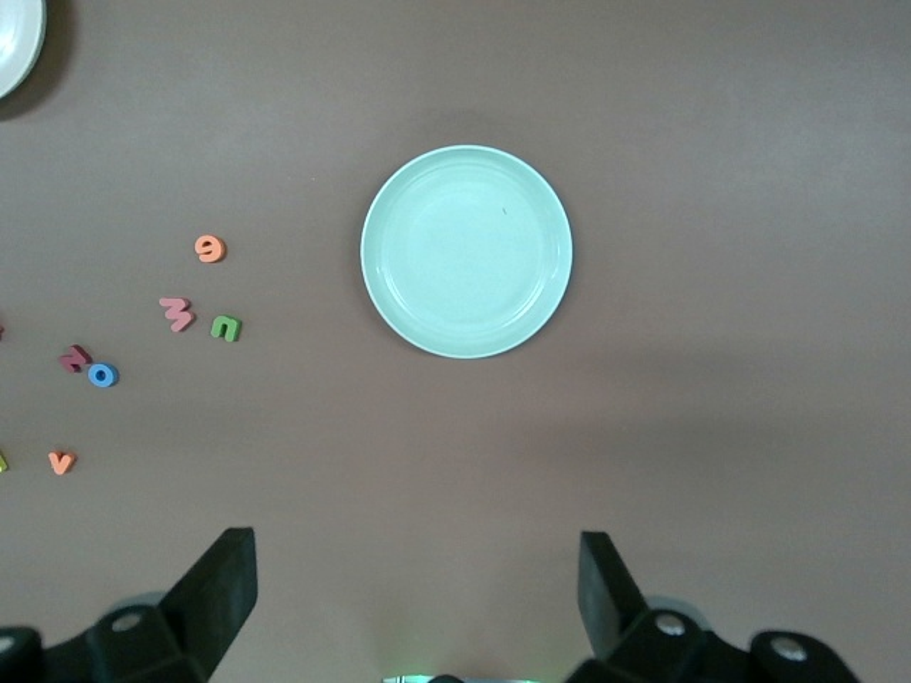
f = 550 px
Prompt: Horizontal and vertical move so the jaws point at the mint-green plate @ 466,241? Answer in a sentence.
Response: Shift it 0.021 m to the right and 0.115 m up.

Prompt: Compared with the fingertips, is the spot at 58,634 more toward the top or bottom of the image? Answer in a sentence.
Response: The spot at 58,634 is closer to the bottom edge than the fingertips.

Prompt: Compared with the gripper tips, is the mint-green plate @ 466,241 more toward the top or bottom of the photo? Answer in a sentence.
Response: The mint-green plate @ 466,241 is nearer the top of the photo than the gripper tips.

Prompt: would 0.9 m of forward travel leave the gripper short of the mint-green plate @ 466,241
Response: No.

